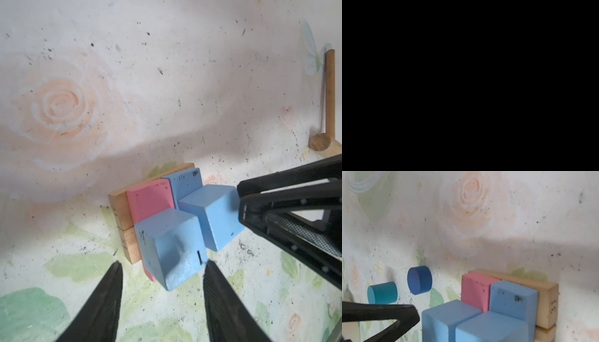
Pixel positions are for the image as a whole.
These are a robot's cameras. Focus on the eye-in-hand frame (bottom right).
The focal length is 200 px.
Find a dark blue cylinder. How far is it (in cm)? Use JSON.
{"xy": [419, 280], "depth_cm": 22.3}
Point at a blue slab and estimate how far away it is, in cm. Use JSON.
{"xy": [513, 298], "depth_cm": 12.3}
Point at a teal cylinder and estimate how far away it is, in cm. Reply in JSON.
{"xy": [382, 293], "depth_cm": 28.1}
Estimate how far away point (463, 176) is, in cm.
18.6
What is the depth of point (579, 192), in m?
0.121
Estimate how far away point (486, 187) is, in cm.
16.9
